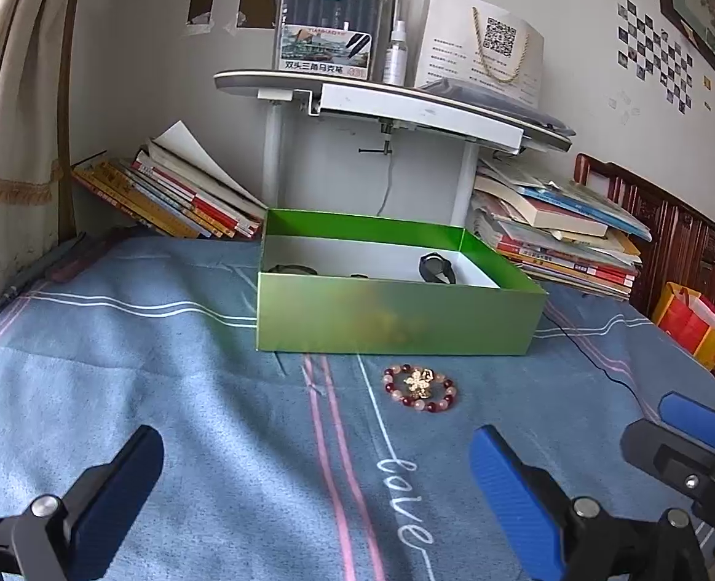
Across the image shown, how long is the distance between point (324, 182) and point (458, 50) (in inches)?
13.37

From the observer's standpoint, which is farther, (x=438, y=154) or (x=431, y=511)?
(x=438, y=154)

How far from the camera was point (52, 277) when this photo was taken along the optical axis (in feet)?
1.170

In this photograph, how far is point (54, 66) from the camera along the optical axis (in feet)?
0.874

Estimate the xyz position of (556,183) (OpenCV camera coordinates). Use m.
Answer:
(0.307, -0.167, 0.509)

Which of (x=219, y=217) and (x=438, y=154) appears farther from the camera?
(x=438, y=154)

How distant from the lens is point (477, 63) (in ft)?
1.670

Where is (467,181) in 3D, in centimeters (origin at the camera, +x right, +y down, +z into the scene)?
(20.1, -19.8, 64.6)

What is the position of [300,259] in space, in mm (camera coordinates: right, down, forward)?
(-71, -40, 471)

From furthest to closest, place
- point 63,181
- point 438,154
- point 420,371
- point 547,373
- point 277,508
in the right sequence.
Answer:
point 438,154, point 63,181, point 547,373, point 420,371, point 277,508

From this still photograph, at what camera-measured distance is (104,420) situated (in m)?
0.202

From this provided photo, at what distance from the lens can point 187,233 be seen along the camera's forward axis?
0.513 metres

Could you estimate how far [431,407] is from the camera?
275mm

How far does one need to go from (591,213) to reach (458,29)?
35.2 cm

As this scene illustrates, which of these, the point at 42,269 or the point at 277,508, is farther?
the point at 42,269

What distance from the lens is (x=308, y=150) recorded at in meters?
0.644

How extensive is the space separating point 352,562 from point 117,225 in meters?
0.580

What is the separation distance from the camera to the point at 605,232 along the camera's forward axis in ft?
1.853

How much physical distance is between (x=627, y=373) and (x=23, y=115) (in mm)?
728

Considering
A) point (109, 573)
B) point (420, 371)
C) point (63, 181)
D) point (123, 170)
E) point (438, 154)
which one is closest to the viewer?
point (109, 573)

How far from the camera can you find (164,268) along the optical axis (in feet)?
1.330

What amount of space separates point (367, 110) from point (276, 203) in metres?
0.285

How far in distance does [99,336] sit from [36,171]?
8.85 inches
